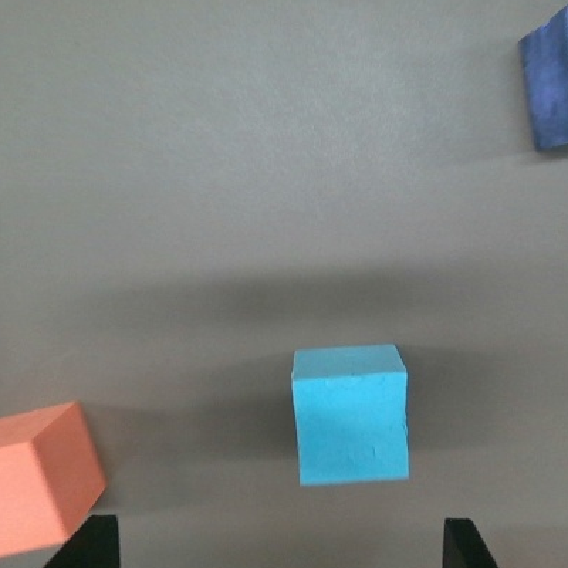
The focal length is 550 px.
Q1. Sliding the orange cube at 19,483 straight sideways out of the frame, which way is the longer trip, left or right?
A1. Right.

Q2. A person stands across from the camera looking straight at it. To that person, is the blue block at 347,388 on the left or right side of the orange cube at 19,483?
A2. Left.

